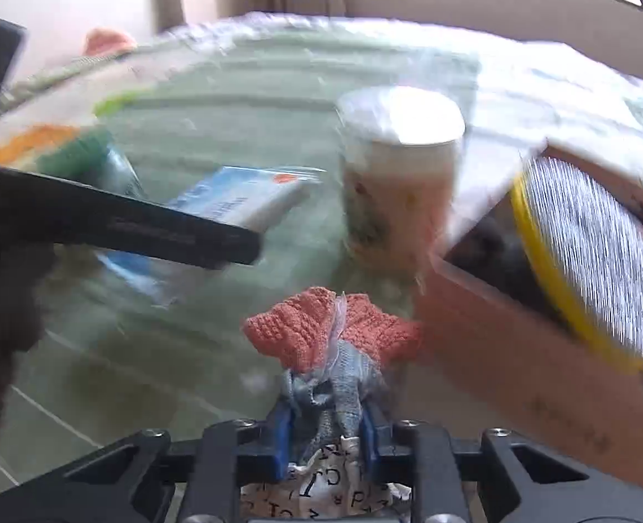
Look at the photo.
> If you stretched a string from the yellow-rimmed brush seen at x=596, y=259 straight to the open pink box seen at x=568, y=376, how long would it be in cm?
around 4.9 centimeters
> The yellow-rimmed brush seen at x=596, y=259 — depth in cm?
around 14.2 centimeters
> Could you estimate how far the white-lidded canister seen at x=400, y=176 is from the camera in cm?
around 21.7 centimeters
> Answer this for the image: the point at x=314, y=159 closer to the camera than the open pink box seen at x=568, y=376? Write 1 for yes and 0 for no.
0
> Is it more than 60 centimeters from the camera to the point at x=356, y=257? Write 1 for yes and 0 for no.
0
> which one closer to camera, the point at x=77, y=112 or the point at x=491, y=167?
the point at x=491, y=167
